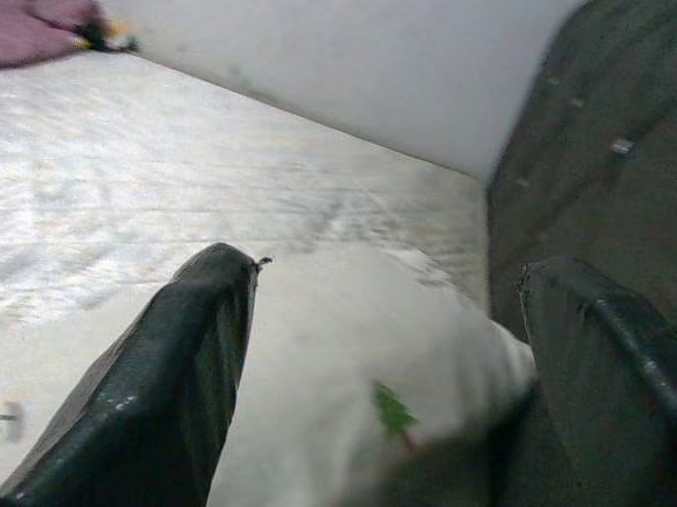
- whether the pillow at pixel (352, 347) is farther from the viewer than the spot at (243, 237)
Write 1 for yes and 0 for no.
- 0
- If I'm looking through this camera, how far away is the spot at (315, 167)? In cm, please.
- 112.7 cm
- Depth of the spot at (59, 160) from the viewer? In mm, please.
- 860 mm
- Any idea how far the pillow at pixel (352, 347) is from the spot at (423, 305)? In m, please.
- 0.127 m
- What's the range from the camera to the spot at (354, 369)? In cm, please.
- 39.1 cm
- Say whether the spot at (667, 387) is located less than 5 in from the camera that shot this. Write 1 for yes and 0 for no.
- 1
